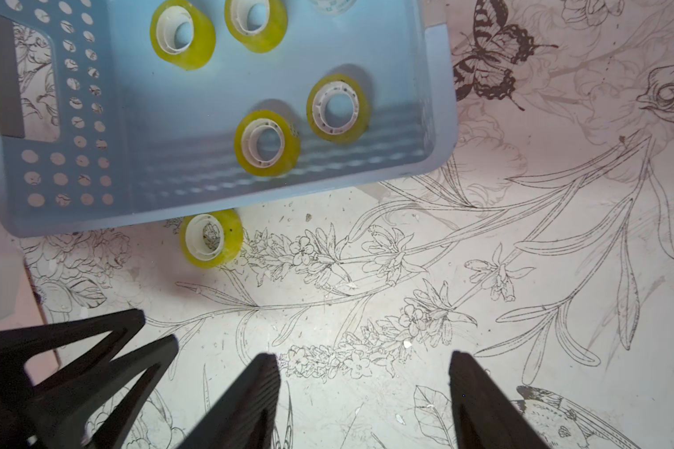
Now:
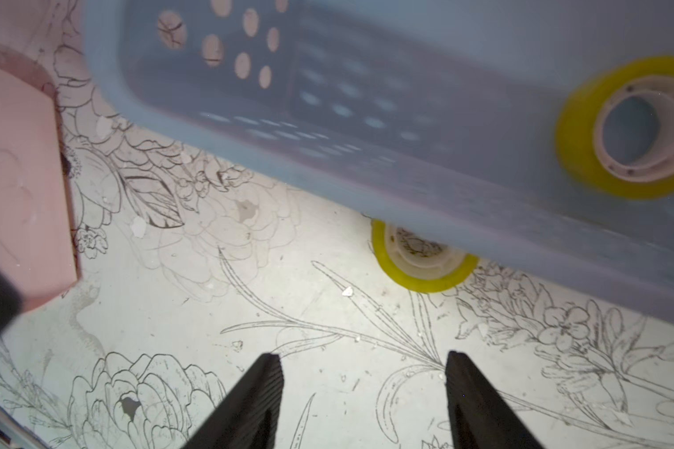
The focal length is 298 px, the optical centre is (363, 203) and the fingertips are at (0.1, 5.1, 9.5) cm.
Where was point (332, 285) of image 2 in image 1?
[189, 291]
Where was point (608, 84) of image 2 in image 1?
[239, 132]
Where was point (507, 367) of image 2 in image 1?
[287, 289]
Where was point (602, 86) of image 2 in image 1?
[237, 134]
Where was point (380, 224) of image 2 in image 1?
[182, 238]
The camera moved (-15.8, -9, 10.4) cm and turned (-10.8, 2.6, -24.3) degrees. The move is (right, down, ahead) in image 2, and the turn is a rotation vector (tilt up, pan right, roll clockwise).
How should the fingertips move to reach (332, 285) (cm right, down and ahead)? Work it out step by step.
Match in image 1: (189, 291)
Lens distortion: small
With the camera's turn undone = (189, 291) rotated by (10.8, -2.6, 24.3) degrees = (164, 154)
Shift in x = 164 - 332 = -168 px
Pixels from centre = 164 - 363 = -199 px
Depth = (focal length × move right - pixels from centre × move ahead) / shift = (298 × (-15.8) - (-199) × 10.4) / (-168) = (-4708.4 - (-2069.6)) / (-168) = -2638.8 / (-168) = 15.7 cm
Right of the camera ≈ -1.6 cm
Down from the camera ≈ 4.0 cm
From the fingertips = (right, down, depth) - fingertips = (-1.6, 4.0, 15.7) - (0.1, 5.1, 9.5) = (-1.7, -1.1, 6.2) cm
Between the fingers? no
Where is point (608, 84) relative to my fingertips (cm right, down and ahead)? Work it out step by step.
Match in image 1: (239, 132)
Lens distortion: small
With the camera's turn undone = (239, 132) rotated by (10.8, -2.6, 24.3) degrees = (269, 15)
Shift in x = 269 - 608 = -339 px
Pixels from centre = 269 - 363 = -94 px
Depth = (focal length × move right - pixels from centre × move ahead) / shift = (298 × (-15.8) - (-94) × 10.4) / (-339) = (-4708.4 - (-977.6)) / (-339) = -3730.8 / (-339) = 11.0 cm
Right of the camera ≈ 9.1 cm
Down from the camera ≈ -4.1 cm
From the fingertips = (right, down, depth) - fingertips = (9.1, -4.1, 11.0) - (0.1, 5.1, 9.5) = (9.0, -9.2, 1.5) cm
Between the fingers? no
